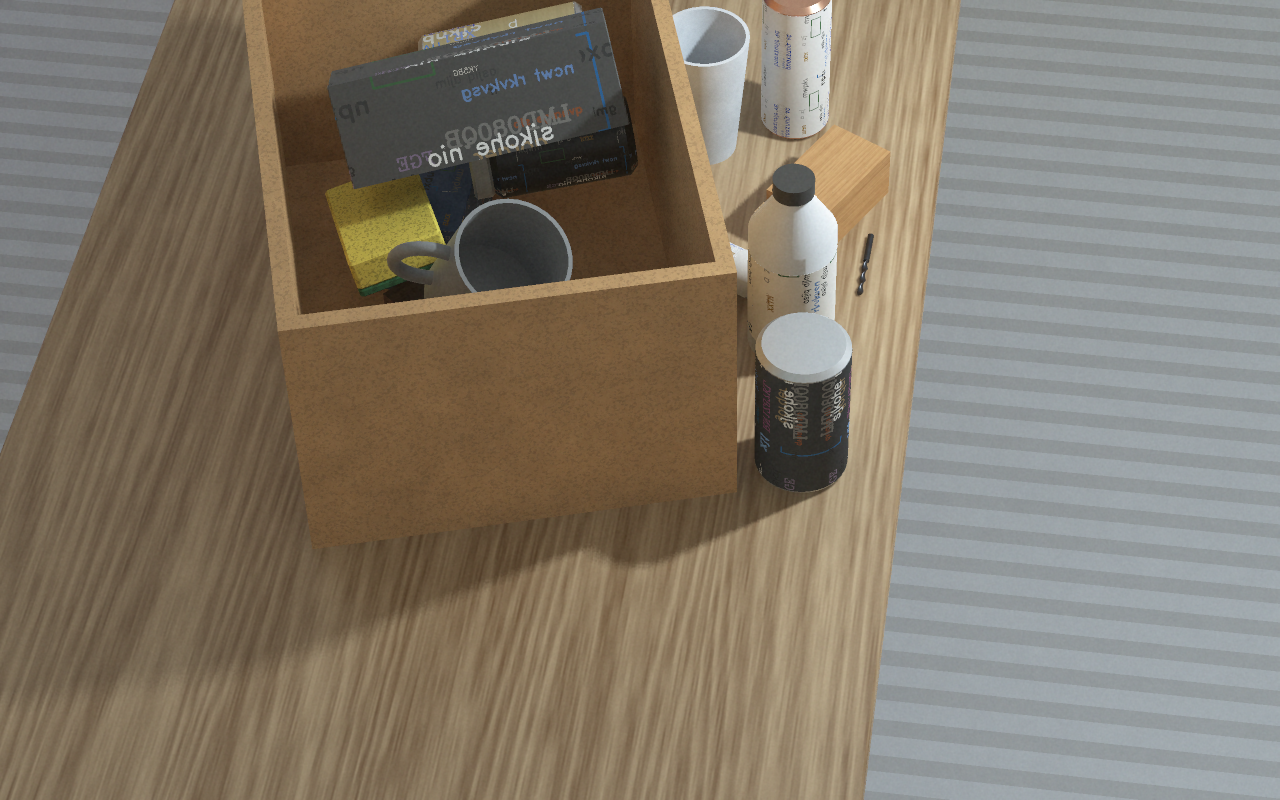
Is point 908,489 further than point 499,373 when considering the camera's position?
Yes

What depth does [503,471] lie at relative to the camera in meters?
2.107

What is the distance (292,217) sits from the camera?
92.70 inches

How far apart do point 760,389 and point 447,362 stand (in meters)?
0.226

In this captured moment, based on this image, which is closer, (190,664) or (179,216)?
(190,664)

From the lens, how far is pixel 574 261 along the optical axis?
2316 mm

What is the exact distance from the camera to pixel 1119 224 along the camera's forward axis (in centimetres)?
343.8

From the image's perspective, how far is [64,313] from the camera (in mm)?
2295

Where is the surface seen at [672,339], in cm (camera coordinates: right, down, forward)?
(2.2, -4.0, 203.6)

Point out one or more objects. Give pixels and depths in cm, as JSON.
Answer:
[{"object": "cup", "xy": [715, 73], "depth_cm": 230.6}, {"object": "sponge", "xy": [382, 228], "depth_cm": 218.5}]

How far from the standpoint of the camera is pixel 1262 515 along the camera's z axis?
3148mm

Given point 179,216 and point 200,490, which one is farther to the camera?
point 179,216

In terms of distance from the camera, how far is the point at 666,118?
7.171 feet

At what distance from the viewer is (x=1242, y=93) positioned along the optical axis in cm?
357.9

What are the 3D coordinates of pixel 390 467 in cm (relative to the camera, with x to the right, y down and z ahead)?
(-17.0, 4.6, 208.6)

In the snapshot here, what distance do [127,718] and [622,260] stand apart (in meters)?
0.532

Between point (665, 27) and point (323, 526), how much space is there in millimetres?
425

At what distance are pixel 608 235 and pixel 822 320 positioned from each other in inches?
11.14
